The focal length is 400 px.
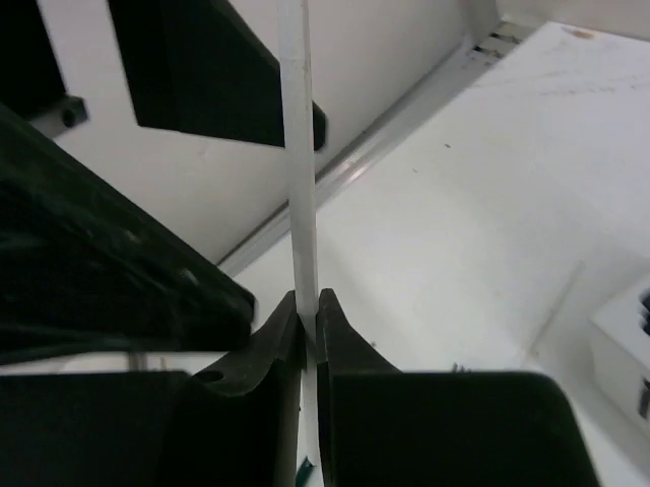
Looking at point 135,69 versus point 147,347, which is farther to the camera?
point 135,69

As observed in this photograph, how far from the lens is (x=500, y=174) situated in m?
0.418

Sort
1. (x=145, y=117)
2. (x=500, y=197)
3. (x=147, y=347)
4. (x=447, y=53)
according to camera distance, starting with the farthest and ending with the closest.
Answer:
(x=447, y=53), (x=500, y=197), (x=145, y=117), (x=147, y=347)

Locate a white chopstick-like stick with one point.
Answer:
(298, 151)

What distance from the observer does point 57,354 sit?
2.88 inches

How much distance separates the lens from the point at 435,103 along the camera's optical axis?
55.4 cm

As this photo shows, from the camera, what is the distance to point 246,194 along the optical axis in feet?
2.078

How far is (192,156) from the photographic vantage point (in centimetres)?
56.0

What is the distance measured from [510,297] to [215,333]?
326mm

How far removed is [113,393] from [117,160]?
1.838 feet

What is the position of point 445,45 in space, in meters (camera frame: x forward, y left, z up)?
(0.663, -0.197, 0.335)

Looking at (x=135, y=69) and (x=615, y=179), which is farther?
(x=615, y=179)

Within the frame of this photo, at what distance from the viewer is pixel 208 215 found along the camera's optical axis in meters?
0.623

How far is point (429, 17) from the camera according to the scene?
62.2cm

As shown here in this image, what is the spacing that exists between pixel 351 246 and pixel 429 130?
0.183 m

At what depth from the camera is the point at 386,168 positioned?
0.512 m

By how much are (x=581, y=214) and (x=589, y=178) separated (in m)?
0.041

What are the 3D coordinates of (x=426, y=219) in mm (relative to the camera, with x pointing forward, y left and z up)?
(436, -108, 29)
